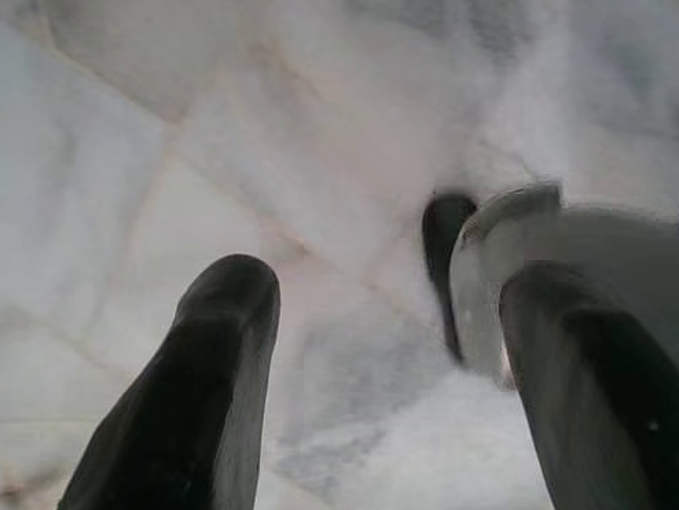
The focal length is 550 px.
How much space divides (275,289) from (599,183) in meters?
0.540

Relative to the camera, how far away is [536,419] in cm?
8.9

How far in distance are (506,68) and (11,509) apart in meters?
0.765

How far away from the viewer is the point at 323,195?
58.6 centimetres

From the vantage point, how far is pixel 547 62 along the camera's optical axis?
54.9cm

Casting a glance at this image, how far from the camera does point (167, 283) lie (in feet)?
2.031

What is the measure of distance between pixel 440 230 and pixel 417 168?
69 mm

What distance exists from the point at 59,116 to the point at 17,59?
0.242 feet

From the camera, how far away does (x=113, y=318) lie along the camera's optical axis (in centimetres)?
63.2

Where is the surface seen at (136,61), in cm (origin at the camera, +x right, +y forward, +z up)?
(-21.3, 58.8, 20.3)

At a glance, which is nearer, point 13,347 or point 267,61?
point 267,61

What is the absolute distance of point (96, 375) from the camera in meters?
0.645

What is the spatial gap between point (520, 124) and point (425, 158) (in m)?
0.101

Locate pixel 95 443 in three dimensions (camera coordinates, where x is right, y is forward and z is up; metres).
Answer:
(-0.029, 0.065, -0.022)

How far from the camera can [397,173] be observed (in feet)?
1.891

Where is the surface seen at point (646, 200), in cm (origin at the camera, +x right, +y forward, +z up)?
(31.5, 56.1, 5.6)

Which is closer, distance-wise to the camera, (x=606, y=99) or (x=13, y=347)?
(x=606, y=99)

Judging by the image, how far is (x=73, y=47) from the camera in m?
0.593

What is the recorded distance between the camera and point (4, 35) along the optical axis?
1.967 ft

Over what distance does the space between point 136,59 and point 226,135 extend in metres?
0.123
